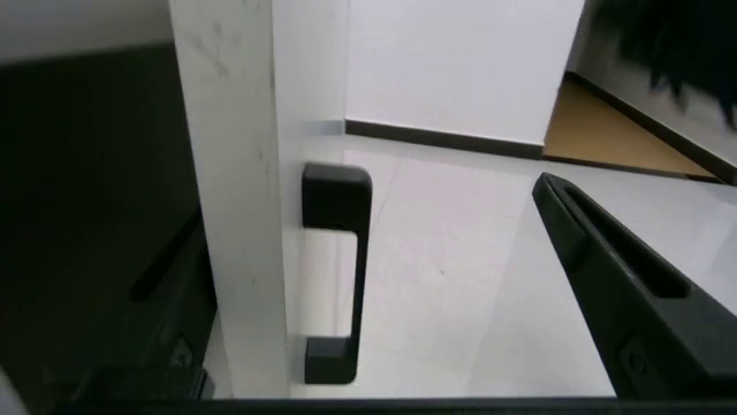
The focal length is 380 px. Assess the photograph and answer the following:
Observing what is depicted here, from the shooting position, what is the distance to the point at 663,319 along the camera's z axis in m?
0.074

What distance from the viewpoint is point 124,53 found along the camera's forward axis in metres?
0.164

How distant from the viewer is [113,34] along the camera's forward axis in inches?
6.17

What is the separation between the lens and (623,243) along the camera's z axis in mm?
93

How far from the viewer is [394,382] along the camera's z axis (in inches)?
24.46

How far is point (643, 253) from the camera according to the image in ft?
0.293

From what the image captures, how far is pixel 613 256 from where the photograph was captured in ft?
0.289

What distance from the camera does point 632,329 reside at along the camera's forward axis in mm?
80
